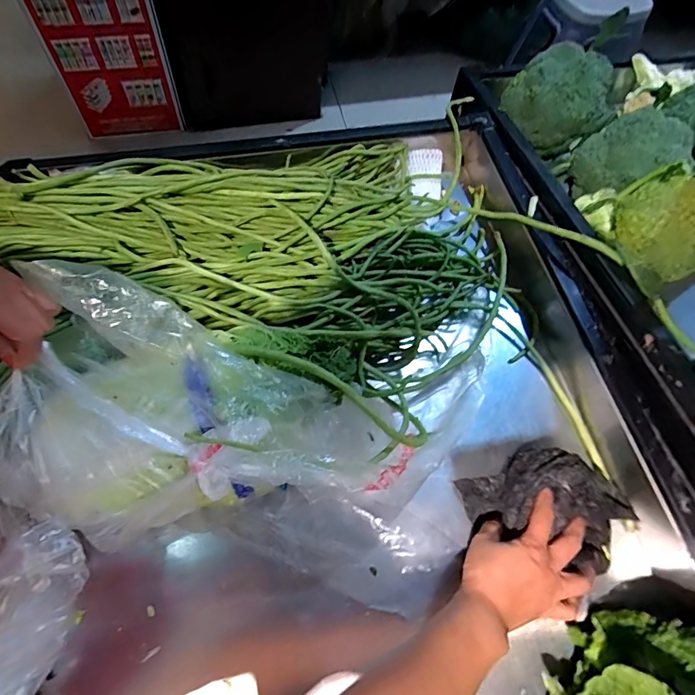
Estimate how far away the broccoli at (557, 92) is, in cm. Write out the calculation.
Opposite edges: (521, 132), (606, 57)
Physical span: about 16.9 cm
Span in pixels = sqrt((606 - 521)^2 + (132 - 57)^2) = 113 px
Focal length: about 410 px
Distance from the camera = focal length * physical span / span in pixels = 410 * 16.9 / 113 = 61.3 cm
